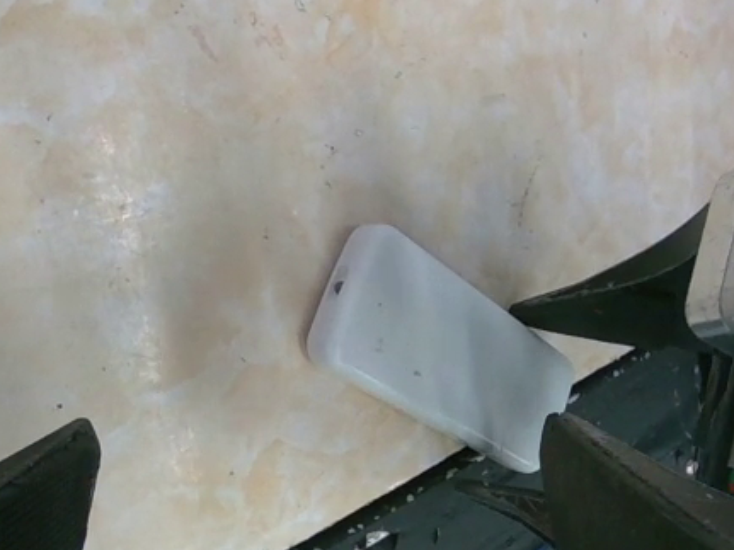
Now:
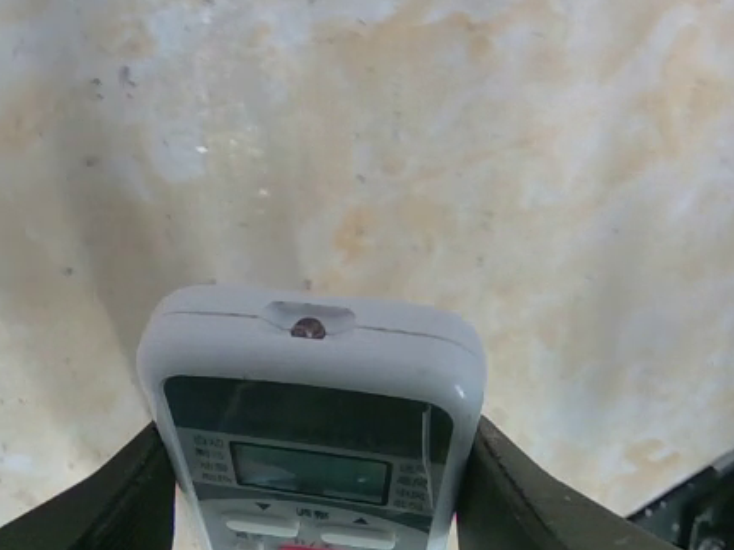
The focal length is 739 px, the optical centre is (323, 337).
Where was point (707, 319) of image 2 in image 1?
[674, 127]
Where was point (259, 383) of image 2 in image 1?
moved
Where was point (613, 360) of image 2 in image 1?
[615, 132]
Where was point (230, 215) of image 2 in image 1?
out of view
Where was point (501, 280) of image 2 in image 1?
[526, 3]
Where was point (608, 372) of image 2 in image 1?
[613, 144]
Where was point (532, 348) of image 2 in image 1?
[555, 85]
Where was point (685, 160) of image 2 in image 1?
out of view
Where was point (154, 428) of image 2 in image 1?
on the gripper
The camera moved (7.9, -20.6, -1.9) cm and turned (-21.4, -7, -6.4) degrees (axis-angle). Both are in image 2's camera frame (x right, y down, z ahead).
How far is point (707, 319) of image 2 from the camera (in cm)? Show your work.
Match in image 1: (674, 127)
Lens distortion: small
With the camera's turn undone = (674, 127) rotated by (21.4, 7, 6.4) degrees = (928, -196)
Disparity in y = -196 − 319 = -515 px
Pixels from centre = -196 − 337 = -533 px
Depth = (focal length × move down − pixels from centre × move ahead) ÷ disparity = (739 × (-20.6) − (-533) × (-1.9)) ÷ (-515) = (-15223.4 − 1012.7) ÷ (-515) = -16236.1 ÷ (-515) = 31.5 cm
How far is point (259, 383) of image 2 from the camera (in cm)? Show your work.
Match in image 1: it moved, so can't triangulate
Estimated depth ≈ 11.2 cm
